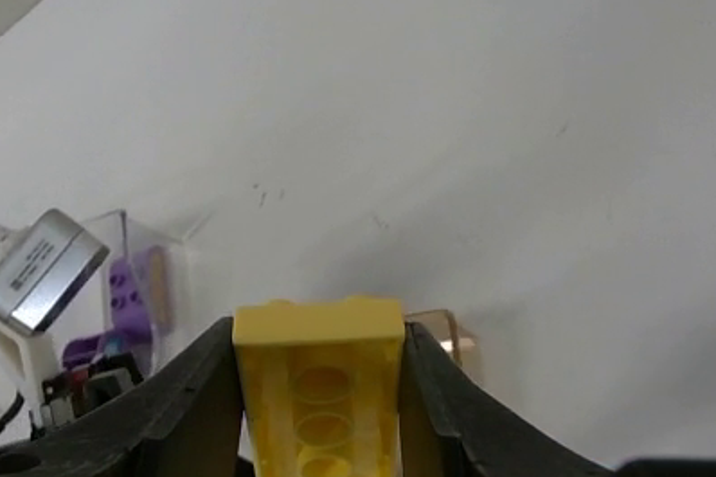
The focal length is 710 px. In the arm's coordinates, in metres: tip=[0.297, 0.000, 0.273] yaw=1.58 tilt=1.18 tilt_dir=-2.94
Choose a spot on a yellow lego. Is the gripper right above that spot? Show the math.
Yellow lego: pixel (319, 364)
Where the gripper would land: (321, 337)
Gap right in the image ≈ 0.007 m
Gap up in the image ≈ -0.008 m
Image right, in the arm's axes = (cos(yaw), sin(yaw)) = (cos(1.58), sin(1.58)) = (-0.009, 1.000)
Image up, in the arm's axes = (-sin(yaw), cos(yaw)) = (-1.000, -0.009)
Move = gap right × image right + gap up × image up = 0.007 × (-0.009, 1.000) + (-0.008) × (-1.000, -0.009) = (0.008, 0.007) m
New position = tip + move = (0.297, 0.000) + (0.008, 0.007) = (0.305, 0.007) m
Distance to move = √(0.008² + 0.007²) = 0.011 m
Lined up (within 0.02 m)? 0.011 < 0.02, so yes
